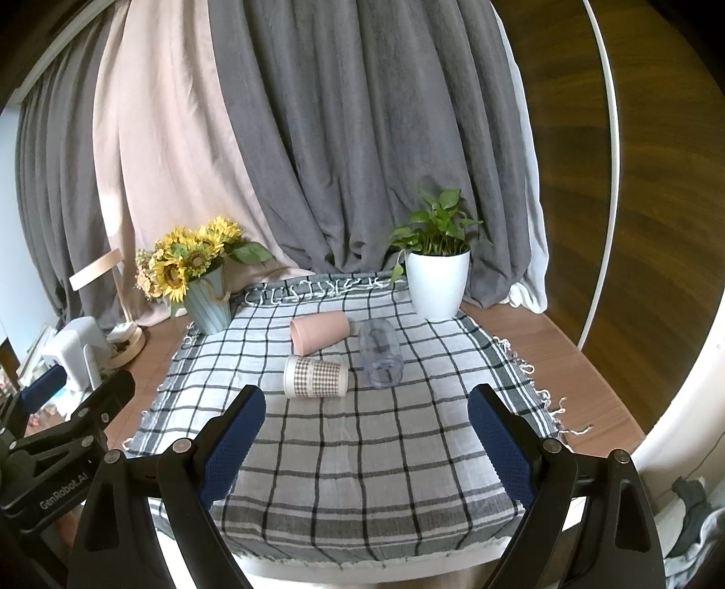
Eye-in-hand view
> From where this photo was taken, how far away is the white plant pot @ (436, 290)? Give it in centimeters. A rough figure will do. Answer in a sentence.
It's about 56cm away.
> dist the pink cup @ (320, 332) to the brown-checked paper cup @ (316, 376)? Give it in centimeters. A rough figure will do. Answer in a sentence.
I get 13cm.
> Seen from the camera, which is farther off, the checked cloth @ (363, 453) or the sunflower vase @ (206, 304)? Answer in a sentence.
The sunflower vase lies farther out.
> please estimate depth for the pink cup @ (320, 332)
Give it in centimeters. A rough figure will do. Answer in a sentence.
The camera is 52cm from the pink cup @ (320, 332).
